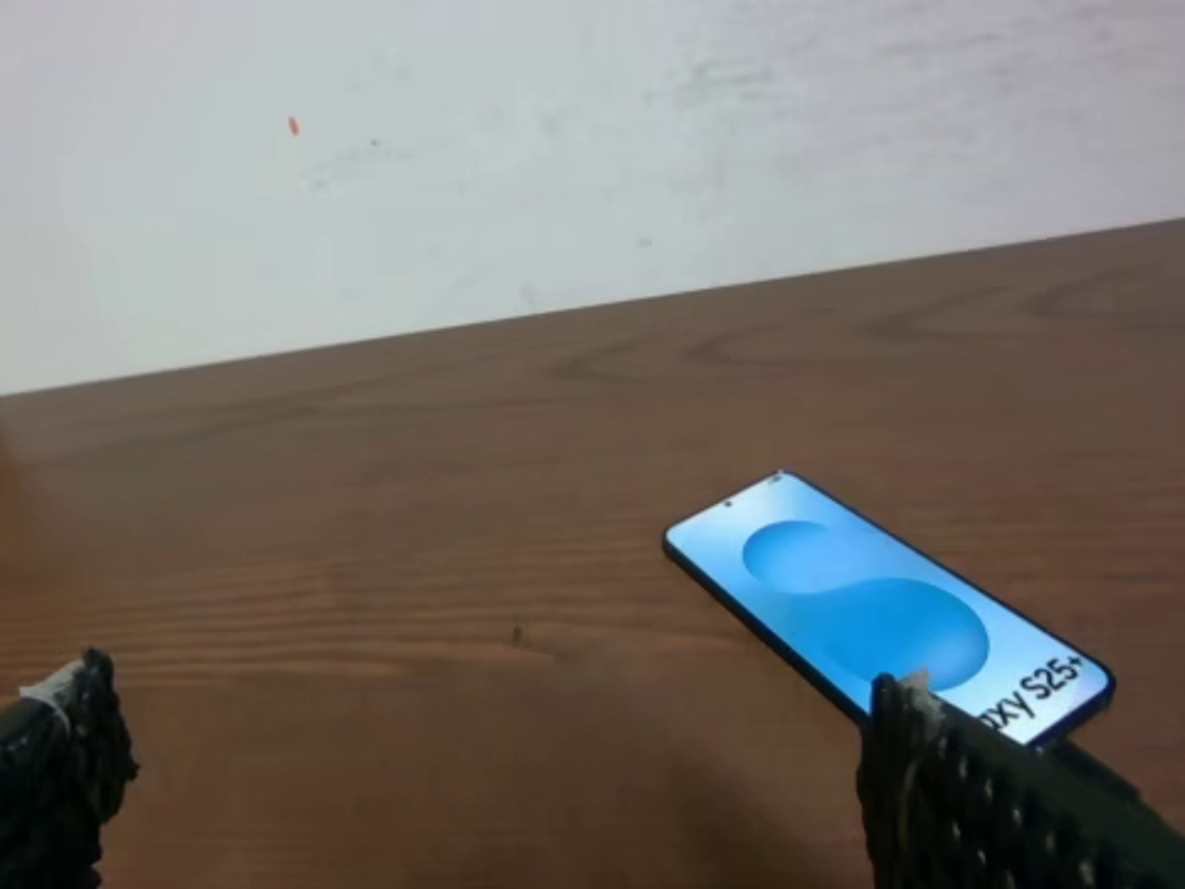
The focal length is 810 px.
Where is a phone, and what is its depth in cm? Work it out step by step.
Location: (865, 613)
Endpoints: (694, 515), (1053, 737)
Apparent span = √((1053 - 694)² + (737 - 515)²) = 422 px
Real span ≈ 15.5 cm
Depth = focal length × real span / apparent span = 810 × 15.5 / 422 = 29.8 cm
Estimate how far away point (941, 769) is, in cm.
8.4
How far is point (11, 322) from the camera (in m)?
0.656
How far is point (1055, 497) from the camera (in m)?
0.340
